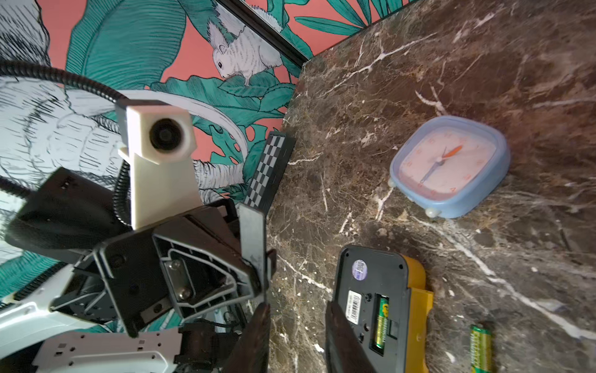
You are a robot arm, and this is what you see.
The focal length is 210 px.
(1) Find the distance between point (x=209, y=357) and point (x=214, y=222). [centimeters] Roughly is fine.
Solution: 43 centimeters
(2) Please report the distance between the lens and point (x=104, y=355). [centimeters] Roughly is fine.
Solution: 34 centimeters
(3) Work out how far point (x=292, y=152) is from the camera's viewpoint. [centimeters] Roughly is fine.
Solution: 59 centimeters
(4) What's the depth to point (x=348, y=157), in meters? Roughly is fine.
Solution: 0.40 meters
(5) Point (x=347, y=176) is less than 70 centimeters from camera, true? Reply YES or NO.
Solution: YES
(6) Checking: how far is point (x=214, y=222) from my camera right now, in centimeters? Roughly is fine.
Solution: 15 centimeters
